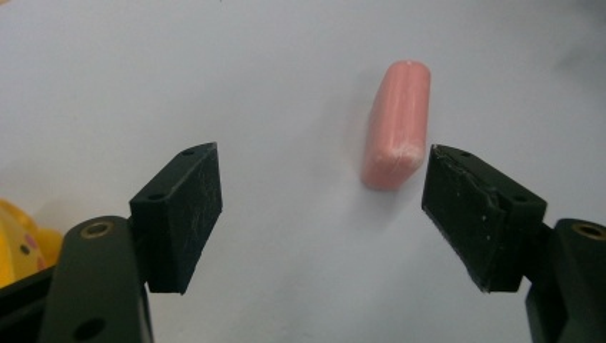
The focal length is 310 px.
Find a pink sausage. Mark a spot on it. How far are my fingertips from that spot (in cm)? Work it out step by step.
Where the fingertips would meet: pixel (316, 158), depth ≈ 10.8 cm
Pink sausage: pixel (395, 155), depth ≈ 18.1 cm
Forward = object depth - fingertip depth = 18.1 - 10.8 = 7.3 cm
Right of the fingertips ≈ 4.9 cm
Down from the fingertips ≈ -0.5 cm
Total distance = sqrt(forward^2 + right^2 + down^2) = sqrt(7.3^2 + 4.9^2 + (-0.5)^2) = 8.8 cm
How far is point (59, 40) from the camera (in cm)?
27.3
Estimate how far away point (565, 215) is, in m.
0.224
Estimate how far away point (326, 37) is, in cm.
28.0
